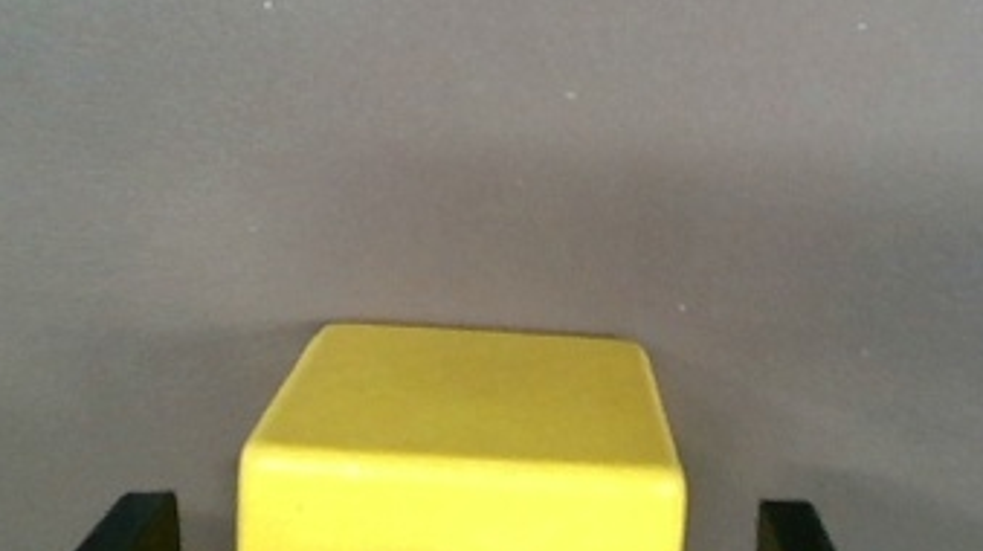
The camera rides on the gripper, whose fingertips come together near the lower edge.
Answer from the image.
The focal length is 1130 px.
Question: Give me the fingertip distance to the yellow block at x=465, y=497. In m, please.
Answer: Approx. 0.044m.

